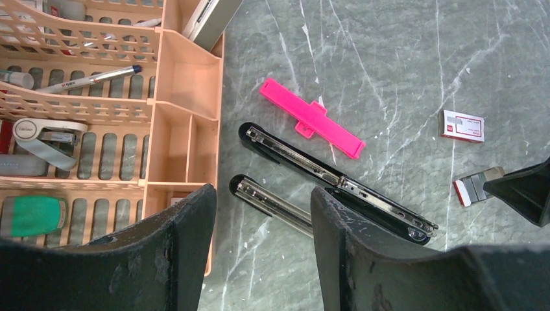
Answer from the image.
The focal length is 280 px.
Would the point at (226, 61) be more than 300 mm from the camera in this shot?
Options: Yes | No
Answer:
Yes
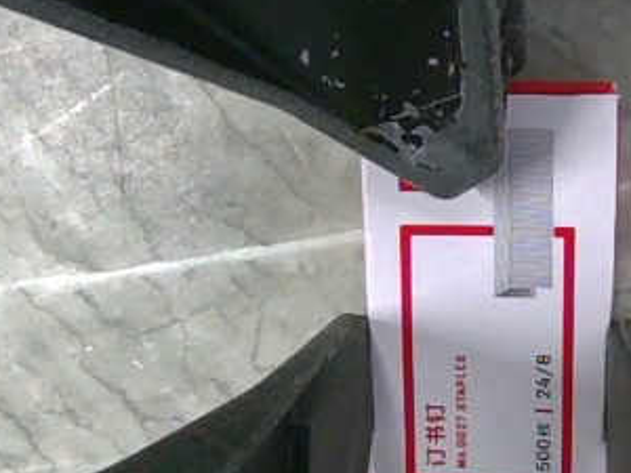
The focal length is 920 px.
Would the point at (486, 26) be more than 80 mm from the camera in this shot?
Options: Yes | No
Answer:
Yes
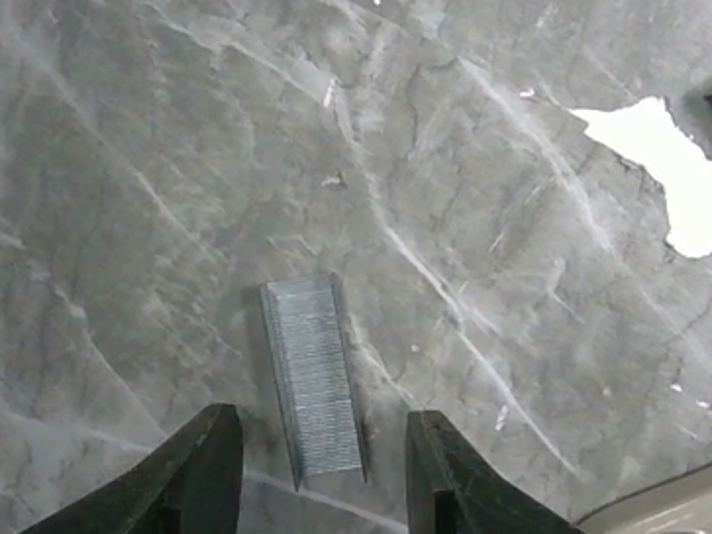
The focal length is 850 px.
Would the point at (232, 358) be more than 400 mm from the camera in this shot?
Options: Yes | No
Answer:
No
